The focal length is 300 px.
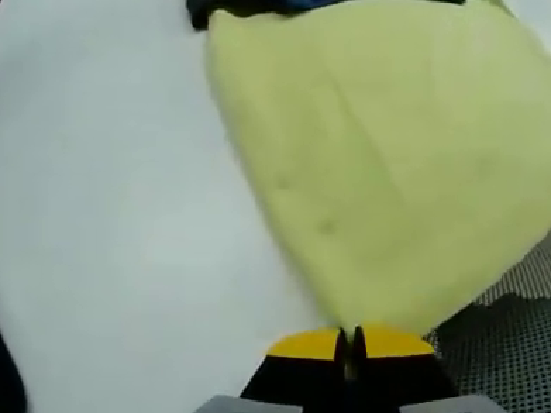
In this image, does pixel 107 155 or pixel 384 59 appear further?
pixel 384 59

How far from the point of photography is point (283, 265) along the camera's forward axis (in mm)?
143

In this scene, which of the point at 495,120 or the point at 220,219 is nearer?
the point at 220,219

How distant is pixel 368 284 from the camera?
0.138 metres

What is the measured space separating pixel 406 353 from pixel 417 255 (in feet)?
0.234

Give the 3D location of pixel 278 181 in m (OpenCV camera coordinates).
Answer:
(0.001, -0.013, 0.155)

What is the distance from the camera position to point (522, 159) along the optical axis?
0.160 metres

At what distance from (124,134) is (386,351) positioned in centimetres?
17.8

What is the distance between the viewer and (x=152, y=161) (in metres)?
0.160

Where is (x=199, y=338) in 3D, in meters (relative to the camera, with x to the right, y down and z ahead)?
(-0.040, 0.063, 0.132)

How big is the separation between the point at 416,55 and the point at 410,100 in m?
0.050

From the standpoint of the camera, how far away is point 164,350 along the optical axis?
130mm

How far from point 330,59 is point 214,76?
77 millimetres

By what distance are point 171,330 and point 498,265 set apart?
18.6 centimetres

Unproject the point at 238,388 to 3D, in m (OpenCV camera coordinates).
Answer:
(-0.023, 0.086, 0.125)

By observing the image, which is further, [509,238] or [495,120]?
[495,120]

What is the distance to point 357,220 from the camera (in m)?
0.147

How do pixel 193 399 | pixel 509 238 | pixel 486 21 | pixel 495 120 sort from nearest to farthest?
pixel 193 399, pixel 509 238, pixel 495 120, pixel 486 21

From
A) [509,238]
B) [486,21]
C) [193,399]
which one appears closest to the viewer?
[193,399]

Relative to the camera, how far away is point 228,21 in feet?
0.620

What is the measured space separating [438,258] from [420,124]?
8.5cm

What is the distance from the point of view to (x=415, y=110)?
169mm

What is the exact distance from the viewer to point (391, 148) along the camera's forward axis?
6.31 inches
